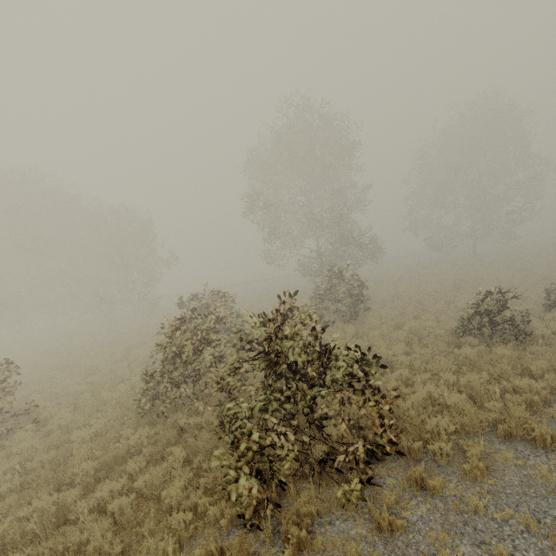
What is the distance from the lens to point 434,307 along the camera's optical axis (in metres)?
16.0

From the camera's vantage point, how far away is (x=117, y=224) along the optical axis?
28.8 metres

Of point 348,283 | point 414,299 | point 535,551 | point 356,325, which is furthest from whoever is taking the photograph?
point 414,299

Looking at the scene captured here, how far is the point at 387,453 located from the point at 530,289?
18.1 m

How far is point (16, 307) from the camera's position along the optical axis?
24.8 metres

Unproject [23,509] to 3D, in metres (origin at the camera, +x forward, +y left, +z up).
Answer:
(5.98, 5.48, -4.98)

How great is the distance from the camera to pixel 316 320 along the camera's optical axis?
6.25m

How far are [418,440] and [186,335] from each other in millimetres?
6314

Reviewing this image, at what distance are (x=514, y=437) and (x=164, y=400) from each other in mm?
8890

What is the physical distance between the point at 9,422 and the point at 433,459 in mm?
12422

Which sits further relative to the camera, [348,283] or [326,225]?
[326,225]

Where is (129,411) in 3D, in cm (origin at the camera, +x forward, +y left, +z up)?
(919, 492, -441)

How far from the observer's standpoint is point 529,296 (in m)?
16.0

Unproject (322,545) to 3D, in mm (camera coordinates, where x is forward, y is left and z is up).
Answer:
(4383, -705, -4212)

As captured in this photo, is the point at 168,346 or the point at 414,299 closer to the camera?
the point at 168,346

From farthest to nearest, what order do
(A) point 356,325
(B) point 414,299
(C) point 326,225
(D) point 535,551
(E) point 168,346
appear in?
(C) point 326,225, (B) point 414,299, (A) point 356,325, (E) point 168,346, (D) point 535,551

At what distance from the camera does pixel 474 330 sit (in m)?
10.8

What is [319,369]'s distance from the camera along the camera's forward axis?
5.40 m

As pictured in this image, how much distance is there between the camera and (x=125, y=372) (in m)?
13.2

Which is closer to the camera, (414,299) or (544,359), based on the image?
(544,359)

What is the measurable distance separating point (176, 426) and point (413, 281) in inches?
934

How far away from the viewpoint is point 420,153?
3441 cm
